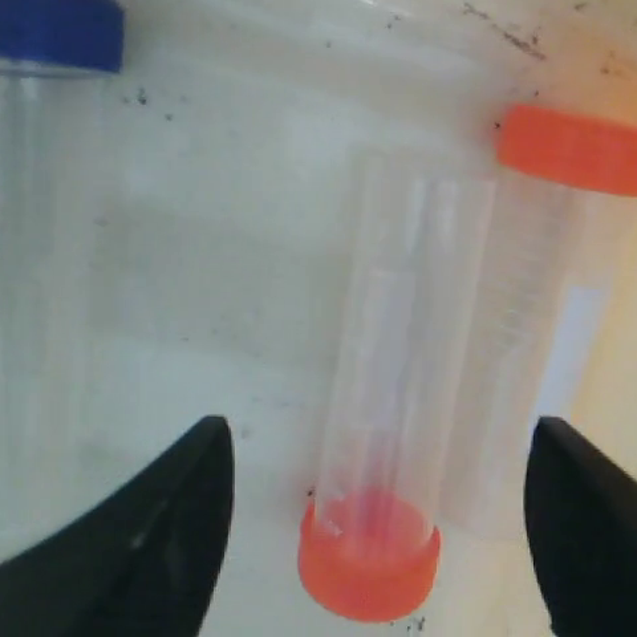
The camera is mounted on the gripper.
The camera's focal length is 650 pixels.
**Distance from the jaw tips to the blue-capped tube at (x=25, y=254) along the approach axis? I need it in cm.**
3.6 cm.

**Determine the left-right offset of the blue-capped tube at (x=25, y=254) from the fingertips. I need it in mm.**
Left 77 mm.

